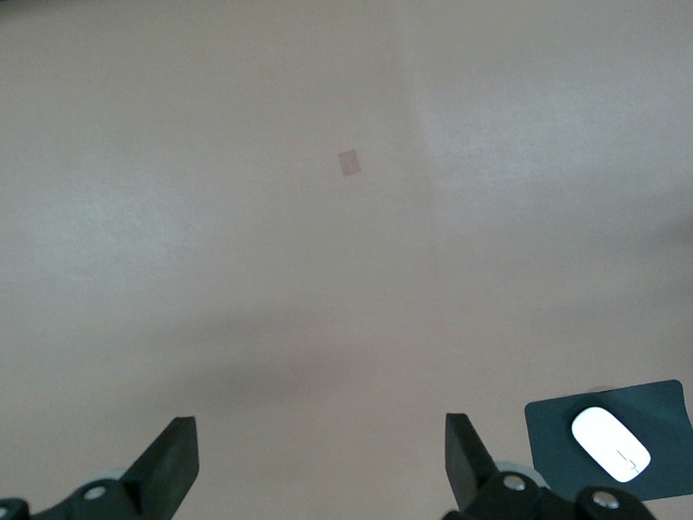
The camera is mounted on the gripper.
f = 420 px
Estimate depth: the point at 53,205. Use centimeters.
56 cm.
Camera distance of the point at 250,385? Use centimeters.
57 cm.
Between the point at 182,256 and the point at 291,285, how far is it? Use centimeters.
15 cm.
i need the depth for the point at 154,28
Use centimeters.
53 cm.
Tell me the distance from the viewpoint to the point at 182,256. Use centimeters.
56 cm.
How far is the point at 589,109 away from the point at 188,407? Use centimeters.
65 cm.
